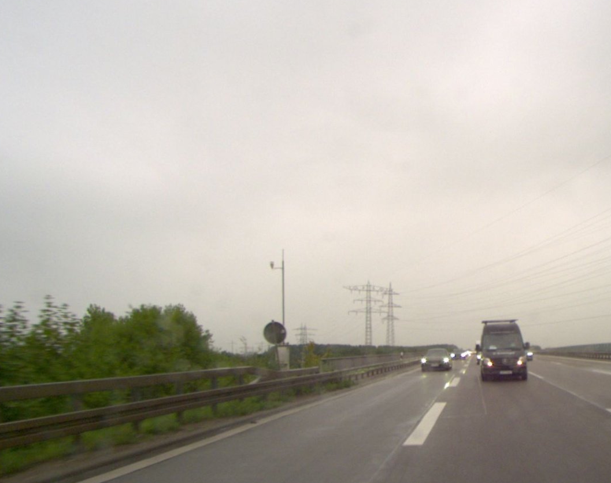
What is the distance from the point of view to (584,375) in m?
22.1

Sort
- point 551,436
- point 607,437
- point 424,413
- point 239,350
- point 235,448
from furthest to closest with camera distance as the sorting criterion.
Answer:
point 239,350 > point 424,413 > point 235,448 > point 551,436 > point 607,437

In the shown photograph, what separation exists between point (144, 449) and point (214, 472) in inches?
103

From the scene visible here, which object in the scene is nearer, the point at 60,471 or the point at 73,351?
the point at 60,471

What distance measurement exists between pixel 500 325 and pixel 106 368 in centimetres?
1853

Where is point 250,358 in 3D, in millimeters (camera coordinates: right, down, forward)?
(-2099, 4958, 23445)

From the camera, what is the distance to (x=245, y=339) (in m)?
23.6

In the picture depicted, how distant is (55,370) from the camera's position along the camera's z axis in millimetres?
14595

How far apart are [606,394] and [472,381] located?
897 centimetres

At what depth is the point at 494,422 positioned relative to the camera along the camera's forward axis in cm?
981

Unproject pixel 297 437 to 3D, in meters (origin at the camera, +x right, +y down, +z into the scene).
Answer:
(-0.12, 3.66, 9.98)

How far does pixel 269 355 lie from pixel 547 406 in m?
13.8

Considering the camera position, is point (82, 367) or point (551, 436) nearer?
point (551, 436)

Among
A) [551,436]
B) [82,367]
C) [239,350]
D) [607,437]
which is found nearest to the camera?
[607,437]

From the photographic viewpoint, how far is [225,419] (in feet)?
40.7

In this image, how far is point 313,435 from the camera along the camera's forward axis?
9949 mm

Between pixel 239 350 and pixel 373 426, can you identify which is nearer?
pixel 373 426

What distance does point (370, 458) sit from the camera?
739 cm

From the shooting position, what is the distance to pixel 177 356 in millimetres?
17463

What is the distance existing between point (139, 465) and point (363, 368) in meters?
18.6

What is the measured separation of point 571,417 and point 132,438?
8444 mm

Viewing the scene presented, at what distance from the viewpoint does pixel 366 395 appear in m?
17.8

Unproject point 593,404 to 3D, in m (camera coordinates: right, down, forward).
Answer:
(7.18, 3.92, 11.47)
